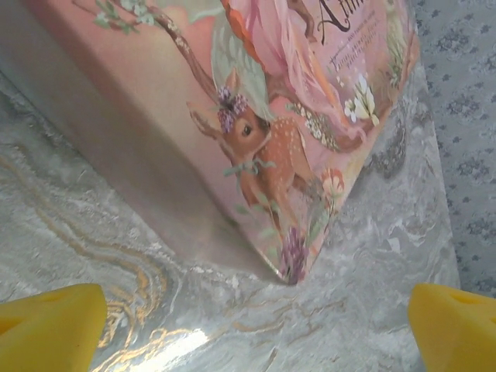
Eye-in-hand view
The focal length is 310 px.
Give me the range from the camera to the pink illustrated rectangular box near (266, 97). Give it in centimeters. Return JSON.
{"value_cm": 12.5}
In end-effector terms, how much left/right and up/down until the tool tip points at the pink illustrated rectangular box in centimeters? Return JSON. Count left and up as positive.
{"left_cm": -0.4, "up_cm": 5.1}
